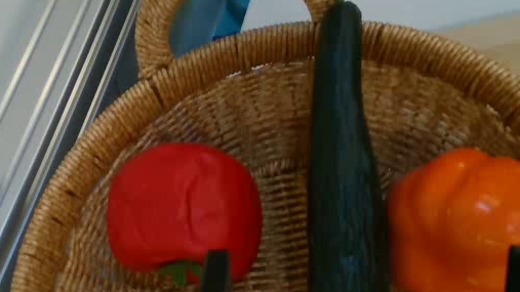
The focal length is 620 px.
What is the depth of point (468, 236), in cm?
24.2
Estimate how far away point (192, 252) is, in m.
0.28
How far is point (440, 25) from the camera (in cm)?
39.2
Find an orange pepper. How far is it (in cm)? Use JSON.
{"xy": [475, 236], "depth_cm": 24.1}
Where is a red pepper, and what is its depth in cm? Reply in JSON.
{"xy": [184, 208], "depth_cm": 28.2}
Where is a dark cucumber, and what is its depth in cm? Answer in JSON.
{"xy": [344, 191], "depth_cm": 26.4}
